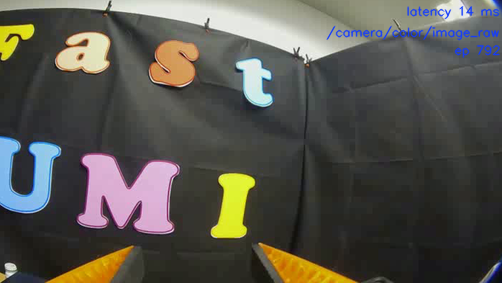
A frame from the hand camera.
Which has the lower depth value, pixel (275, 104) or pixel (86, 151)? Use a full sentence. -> Of the two, pixel (275, 104) and pixel (86, 151), the one nearest the camera is pixel (86, 151).
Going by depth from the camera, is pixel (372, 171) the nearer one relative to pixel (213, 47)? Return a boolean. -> True
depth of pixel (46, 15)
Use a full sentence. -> From where the picture was taken, pixel (46, 15) is about 26.0 inches away.
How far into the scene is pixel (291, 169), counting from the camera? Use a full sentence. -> Pixel (291, 169) lies at roughly 43.9 inches from the camera.
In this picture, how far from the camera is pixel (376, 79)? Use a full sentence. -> The distance from the camera to pixel (376, 79) is 39.2 inches.
